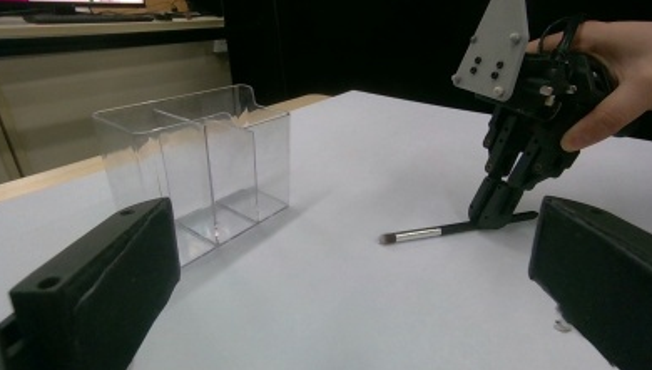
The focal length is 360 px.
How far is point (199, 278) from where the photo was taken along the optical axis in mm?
242

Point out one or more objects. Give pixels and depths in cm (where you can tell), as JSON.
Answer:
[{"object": "brush", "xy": [432, 231], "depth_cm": 29.5}, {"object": "clear box", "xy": [191, 163]}]

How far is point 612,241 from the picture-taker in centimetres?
6.6

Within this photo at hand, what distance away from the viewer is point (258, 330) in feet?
0.679

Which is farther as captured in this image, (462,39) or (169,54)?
(169,54)

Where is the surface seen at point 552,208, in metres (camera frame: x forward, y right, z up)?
(0.080, 0.050, -0.005)

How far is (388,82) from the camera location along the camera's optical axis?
1382mm

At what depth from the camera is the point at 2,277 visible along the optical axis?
236 millimetres

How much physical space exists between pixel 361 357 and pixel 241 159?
153mm

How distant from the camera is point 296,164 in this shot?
413mm

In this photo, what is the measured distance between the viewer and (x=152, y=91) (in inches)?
62.10

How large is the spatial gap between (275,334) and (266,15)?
4.836 feet

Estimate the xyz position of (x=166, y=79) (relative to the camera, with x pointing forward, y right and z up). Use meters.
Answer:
(1.614, -0.720, 0.475)

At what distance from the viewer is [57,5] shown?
1416 millimetres

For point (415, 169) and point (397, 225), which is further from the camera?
point (415, 169)

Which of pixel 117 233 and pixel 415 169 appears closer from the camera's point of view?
pixel 117 233

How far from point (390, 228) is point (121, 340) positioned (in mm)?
257

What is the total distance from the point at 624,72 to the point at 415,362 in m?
0.222
